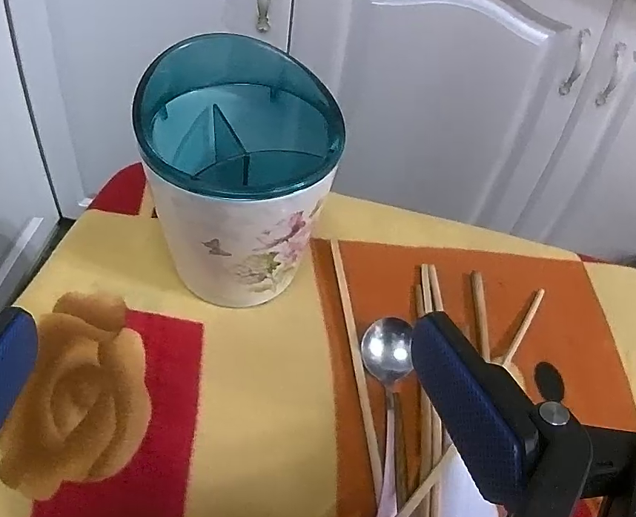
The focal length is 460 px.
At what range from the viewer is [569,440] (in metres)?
0.072

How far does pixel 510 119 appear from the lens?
62.6 centimetres

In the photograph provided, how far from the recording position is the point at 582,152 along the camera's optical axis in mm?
654

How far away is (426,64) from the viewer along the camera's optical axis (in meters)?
0.575

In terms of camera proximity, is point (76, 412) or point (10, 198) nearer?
point (76, 412)

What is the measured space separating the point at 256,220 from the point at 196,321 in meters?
0.102

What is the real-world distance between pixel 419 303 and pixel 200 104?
0.208 metres

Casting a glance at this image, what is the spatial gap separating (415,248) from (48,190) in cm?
77.1

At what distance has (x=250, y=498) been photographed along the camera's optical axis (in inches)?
8.95

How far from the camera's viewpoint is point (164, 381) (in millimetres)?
263

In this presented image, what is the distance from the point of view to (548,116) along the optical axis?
61.4cm

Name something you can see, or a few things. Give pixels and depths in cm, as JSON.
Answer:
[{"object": "floral utensil holder", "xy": [239, 242], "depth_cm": 24.3}]

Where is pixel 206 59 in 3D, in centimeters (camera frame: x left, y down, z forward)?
(6.9, -12.6, 26.5)

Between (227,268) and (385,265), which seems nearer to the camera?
(227,268)

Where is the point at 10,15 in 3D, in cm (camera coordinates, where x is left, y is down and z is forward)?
(47.2, -37.6, 51.9)

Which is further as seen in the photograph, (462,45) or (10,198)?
(10,198)

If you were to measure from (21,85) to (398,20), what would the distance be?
623 millimetres

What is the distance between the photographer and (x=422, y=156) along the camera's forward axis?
27.25 inches
